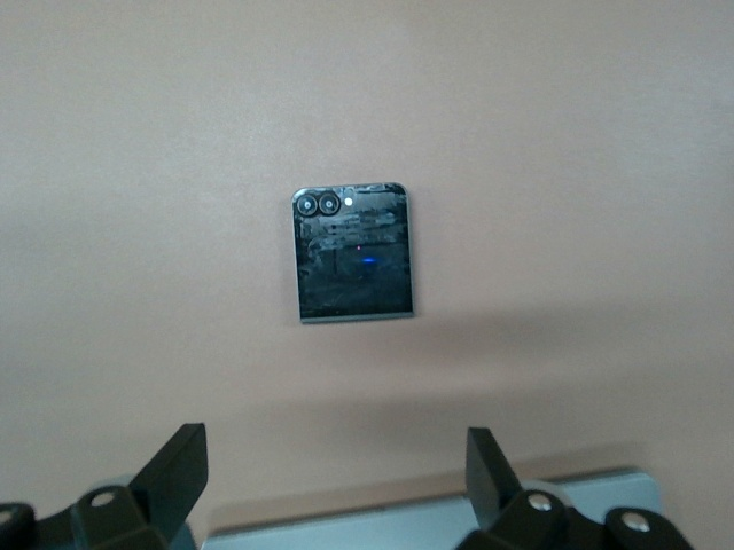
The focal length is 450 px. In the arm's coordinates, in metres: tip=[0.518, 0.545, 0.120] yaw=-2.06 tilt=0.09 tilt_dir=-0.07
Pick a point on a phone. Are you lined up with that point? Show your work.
Phone: at (350, 228)
Spot straight below the gripper: (358, 361)
Gap right in the picture ≈ -0.002 m
Gap up in the picture ≈ 0.085 m
Picture right, in the arm's axes = (cos(yaw), sin(yaw)) = (cos(-2.06), sin(-2.06)) = (-0.470, -0.883)
Picture up, in the arm's axes = (-sin(yaw), cos(yaw)) = (0.883, -0.470)
Move = gap right × picture right + gap up × picture up = -0.002 × (-0.470, -0.883) + 0.085 × (0.883, -0.470) = (0.076, -0.038) m
Goal = tip + move = (0.518, 0.545) + (0.076, -0.038) = (0.594, 0.507) m
Distance to move = √(0.076² + (-0.038)²) = 0.085 m
Lined up (within 0.02 m)? 0.085 ≥ 0.02, so no
